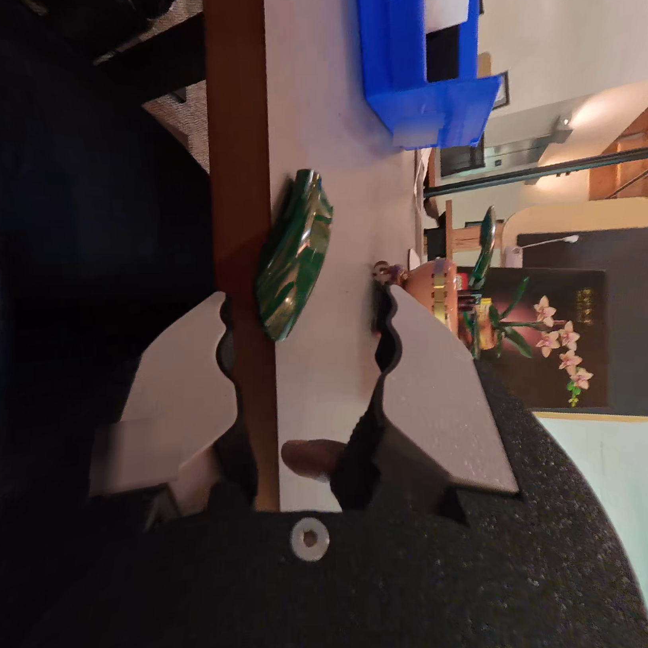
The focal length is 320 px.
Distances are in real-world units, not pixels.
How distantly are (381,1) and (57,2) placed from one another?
0.836 metres

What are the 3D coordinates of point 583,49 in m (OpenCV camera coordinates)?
(3.138, -3.330, 3.947)

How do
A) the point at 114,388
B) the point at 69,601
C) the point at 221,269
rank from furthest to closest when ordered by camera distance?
the point at 221,269
the point at 114,388
the point at 69,601

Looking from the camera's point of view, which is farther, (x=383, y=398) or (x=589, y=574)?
(x=383, y=398)

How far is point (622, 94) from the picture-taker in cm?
395.9

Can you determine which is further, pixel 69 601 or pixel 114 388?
pixel 114 388

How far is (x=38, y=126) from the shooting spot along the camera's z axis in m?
0.154

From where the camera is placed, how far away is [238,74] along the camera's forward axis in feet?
0.437

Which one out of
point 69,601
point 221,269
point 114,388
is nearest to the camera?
point 69,601

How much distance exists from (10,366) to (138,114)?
178 millimetres

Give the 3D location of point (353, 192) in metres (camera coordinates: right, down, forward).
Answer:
(0.022, -0.102, 0.246)

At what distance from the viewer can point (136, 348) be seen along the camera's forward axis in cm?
21.5

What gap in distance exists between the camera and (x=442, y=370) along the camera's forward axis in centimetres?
8.8

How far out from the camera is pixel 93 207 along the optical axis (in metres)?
0.181

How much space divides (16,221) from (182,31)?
0.698m

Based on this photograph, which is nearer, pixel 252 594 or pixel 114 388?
pixel 252 594

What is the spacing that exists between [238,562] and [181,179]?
0.260 m

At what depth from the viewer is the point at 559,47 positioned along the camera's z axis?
158.63 inches

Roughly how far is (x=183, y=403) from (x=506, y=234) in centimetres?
58.5

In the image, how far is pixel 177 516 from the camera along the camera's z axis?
0.064 m

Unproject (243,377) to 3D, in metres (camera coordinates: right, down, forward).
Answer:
(-0.036, 0.024, 0.139)

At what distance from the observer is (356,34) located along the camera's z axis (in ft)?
0.845

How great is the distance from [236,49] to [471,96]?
22.1cm
